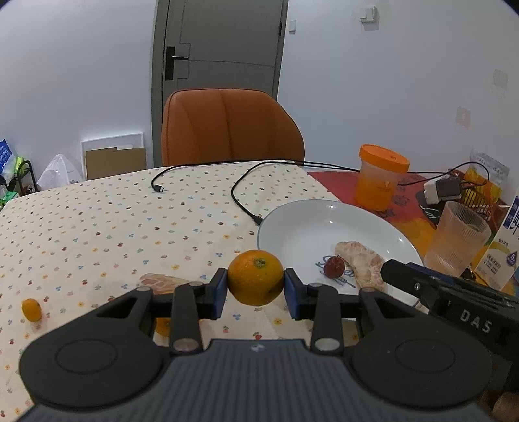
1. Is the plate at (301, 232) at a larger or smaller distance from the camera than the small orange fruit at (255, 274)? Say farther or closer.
farther
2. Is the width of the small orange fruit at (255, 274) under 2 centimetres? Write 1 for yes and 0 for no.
0
